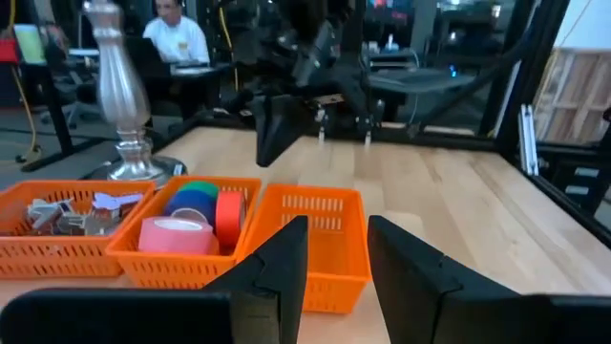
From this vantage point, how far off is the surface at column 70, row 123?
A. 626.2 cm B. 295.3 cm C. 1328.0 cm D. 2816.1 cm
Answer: B. 295.3 cm
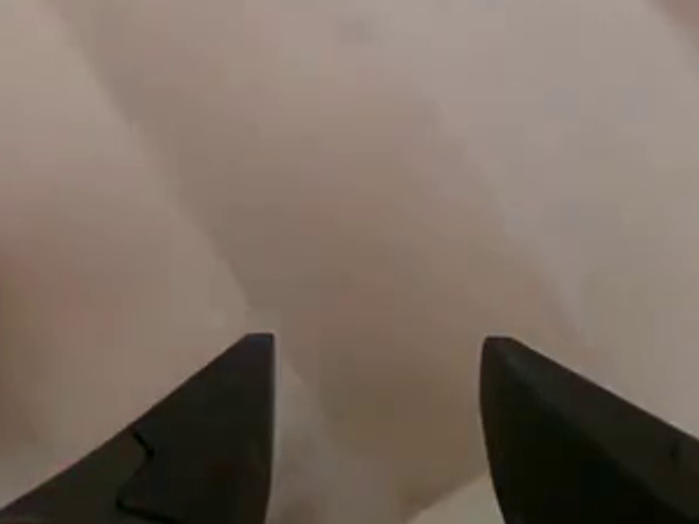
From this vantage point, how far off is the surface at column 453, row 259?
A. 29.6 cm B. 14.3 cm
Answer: B. 14.3 cm
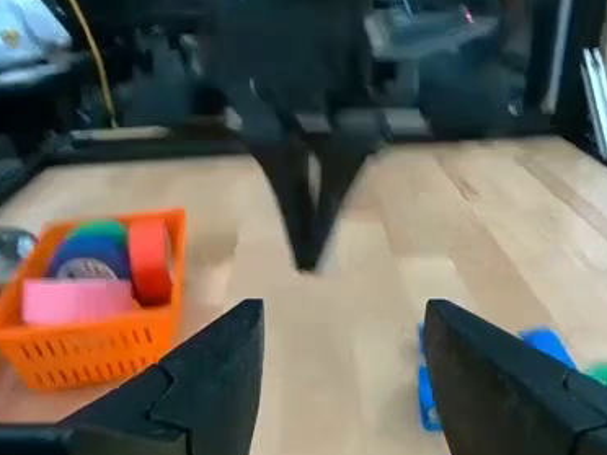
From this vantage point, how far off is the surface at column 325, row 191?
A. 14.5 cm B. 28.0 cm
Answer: B. 28.0 cm
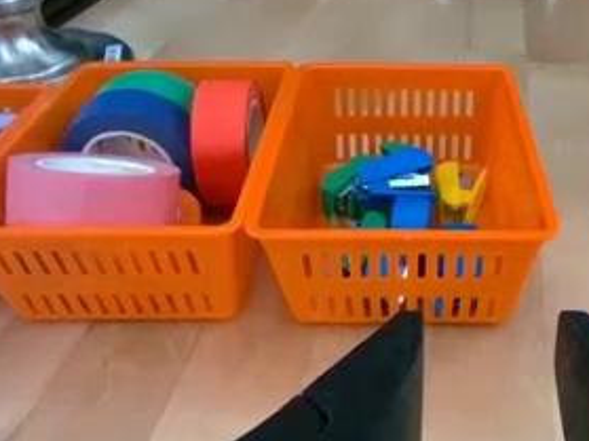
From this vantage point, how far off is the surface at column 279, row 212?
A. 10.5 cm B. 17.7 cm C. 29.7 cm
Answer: C. 29.7 cm
